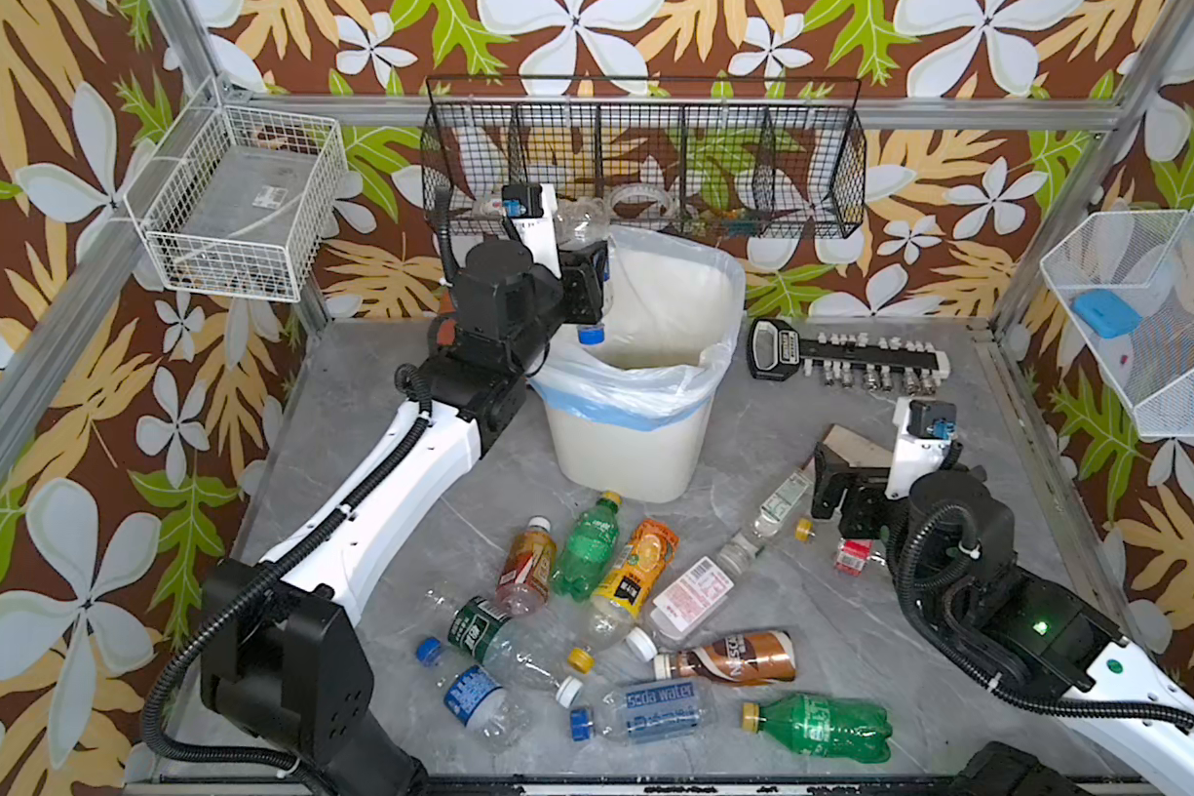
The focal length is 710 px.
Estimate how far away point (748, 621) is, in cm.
90.8
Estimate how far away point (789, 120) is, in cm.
93.6
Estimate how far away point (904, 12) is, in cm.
85.7
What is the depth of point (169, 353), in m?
0.860
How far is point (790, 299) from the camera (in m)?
1.231
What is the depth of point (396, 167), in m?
1.027
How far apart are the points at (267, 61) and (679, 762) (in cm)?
99.0
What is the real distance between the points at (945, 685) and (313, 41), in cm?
110.4
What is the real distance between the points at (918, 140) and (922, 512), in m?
0.667
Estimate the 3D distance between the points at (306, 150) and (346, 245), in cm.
19.2
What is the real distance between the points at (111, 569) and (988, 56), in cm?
118.5
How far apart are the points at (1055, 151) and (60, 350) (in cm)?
121.5
